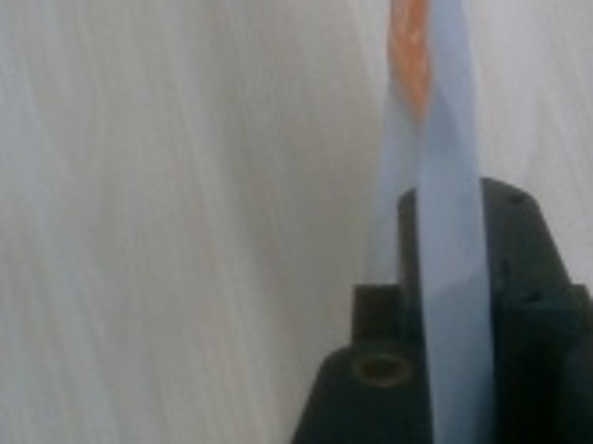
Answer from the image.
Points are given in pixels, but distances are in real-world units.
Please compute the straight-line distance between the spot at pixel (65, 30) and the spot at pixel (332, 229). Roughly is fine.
145mm
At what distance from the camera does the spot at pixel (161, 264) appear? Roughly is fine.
338mm
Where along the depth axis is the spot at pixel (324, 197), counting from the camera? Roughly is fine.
330mm
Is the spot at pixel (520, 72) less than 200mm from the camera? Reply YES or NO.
NO
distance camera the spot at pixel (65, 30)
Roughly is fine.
347mm
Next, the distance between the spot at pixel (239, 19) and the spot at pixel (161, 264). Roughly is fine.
111mm
